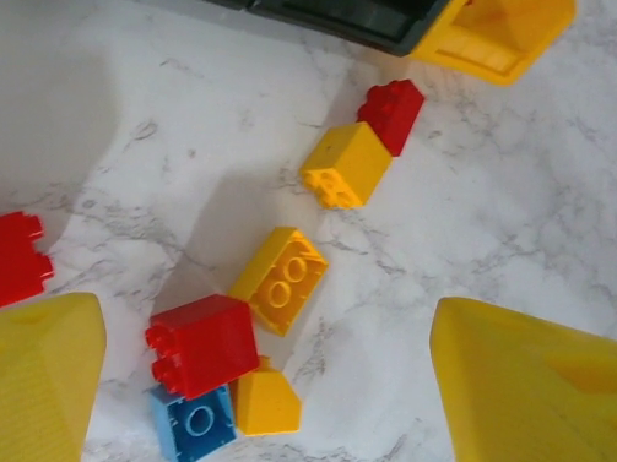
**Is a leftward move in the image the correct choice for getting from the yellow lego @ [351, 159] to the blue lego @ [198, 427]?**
Yes

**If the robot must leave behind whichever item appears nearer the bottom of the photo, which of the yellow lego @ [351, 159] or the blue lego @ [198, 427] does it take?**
The yellow lego

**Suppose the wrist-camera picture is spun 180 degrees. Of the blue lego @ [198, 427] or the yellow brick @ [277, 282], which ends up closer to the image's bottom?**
The yellow brick

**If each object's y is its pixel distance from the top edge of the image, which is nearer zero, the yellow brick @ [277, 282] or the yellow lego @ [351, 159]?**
The yellow lego

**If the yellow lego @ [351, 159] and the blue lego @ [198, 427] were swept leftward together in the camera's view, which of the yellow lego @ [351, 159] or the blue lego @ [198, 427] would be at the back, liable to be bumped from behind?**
The yellow lego

